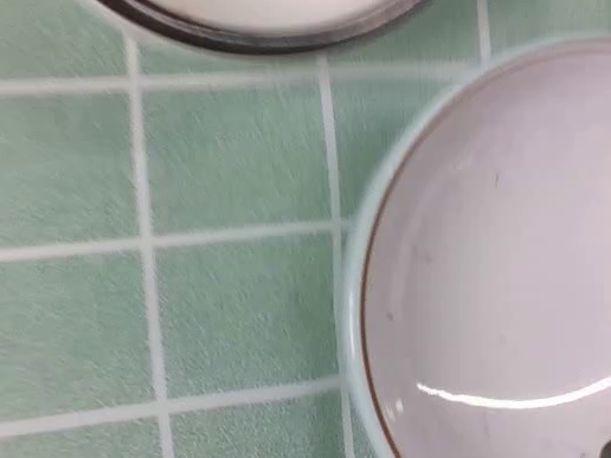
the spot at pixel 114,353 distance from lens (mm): 262
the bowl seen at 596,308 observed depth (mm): 309
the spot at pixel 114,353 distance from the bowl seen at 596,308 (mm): 139
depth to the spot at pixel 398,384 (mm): 284
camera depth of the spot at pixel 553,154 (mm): 307
